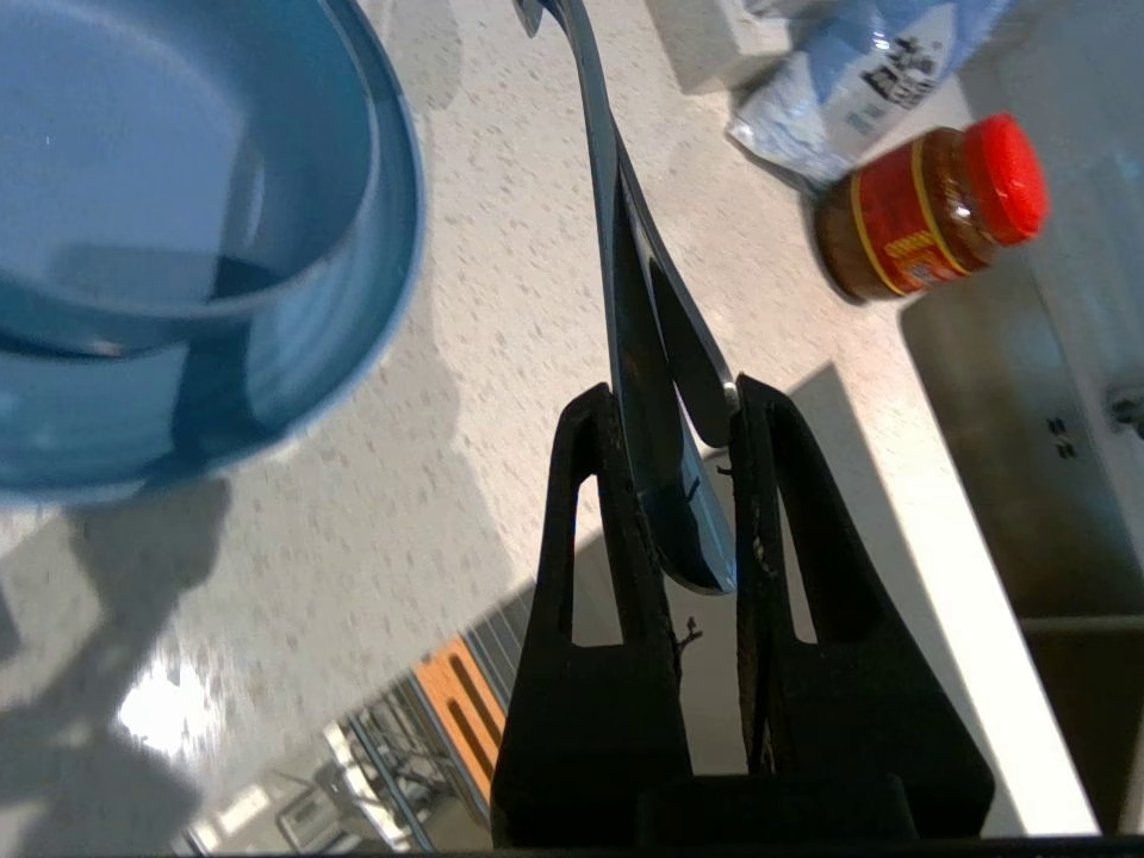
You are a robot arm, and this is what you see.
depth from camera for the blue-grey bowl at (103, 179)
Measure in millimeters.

200 millimeters

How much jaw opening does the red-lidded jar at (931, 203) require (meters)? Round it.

0.08 meters

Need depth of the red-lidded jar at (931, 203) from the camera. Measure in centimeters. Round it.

40 centimeters

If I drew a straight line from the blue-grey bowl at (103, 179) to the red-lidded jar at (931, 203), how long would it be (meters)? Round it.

0.36 meters

